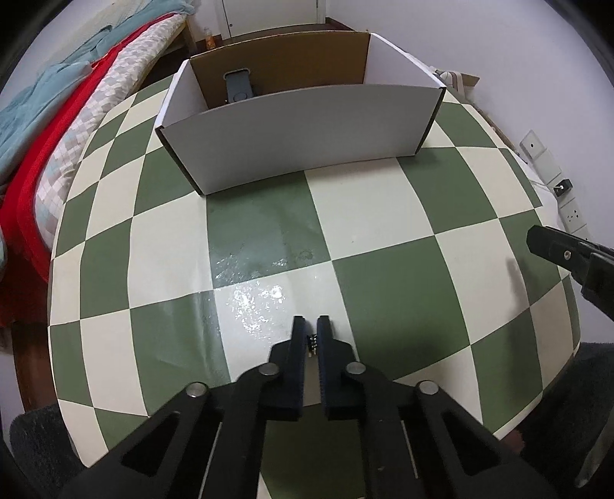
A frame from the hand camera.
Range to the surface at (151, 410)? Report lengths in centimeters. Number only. 11.2
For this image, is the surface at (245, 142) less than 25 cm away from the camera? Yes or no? Yes.
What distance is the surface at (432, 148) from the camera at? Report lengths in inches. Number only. 6.9
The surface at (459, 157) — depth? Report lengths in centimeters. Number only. 17.3
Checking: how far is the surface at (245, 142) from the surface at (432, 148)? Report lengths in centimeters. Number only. 16.2
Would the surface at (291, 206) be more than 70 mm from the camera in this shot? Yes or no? Yes.
